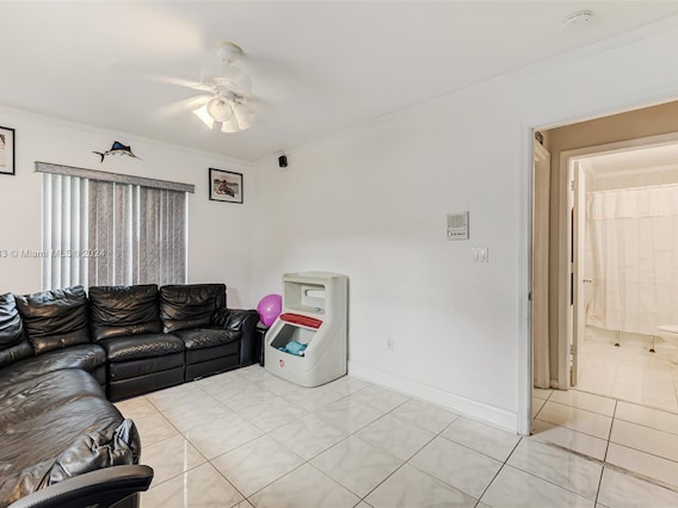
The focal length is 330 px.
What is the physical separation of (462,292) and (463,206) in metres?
0.68

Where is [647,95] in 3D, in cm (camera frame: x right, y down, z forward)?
(175, -90, 189)

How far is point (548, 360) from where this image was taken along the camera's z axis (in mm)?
3061

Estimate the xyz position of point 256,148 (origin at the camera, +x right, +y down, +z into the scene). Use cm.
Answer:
(-104, -133, 409)

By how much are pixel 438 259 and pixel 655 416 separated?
2.01 m

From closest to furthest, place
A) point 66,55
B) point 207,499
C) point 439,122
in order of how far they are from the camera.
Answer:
1. point 207,499
2. point 66,55
3. point 439,122

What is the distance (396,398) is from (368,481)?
3.56 ft

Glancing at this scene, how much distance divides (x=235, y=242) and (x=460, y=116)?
326 centimetres

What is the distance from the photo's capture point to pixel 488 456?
2043 millimetres

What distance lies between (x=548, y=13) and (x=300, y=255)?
3059 millimetres

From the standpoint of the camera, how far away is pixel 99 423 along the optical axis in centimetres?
158

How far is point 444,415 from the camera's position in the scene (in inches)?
100

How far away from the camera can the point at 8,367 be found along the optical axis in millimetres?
2319

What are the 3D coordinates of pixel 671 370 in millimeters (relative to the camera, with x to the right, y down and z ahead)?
(3536, 1239, 3535)

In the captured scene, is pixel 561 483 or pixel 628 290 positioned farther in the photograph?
pixel 628 290

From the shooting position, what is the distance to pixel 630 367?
3.64 meters

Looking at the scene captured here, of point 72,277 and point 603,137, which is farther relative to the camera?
point 72,277

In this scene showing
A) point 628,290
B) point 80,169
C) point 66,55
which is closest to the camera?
point 66,55

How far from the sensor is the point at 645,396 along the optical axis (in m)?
2.89

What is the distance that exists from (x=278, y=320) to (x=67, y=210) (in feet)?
7.89

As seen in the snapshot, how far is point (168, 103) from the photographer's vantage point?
2814 mm

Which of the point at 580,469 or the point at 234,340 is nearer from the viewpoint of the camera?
the point at 580,469

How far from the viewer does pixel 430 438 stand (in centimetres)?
224
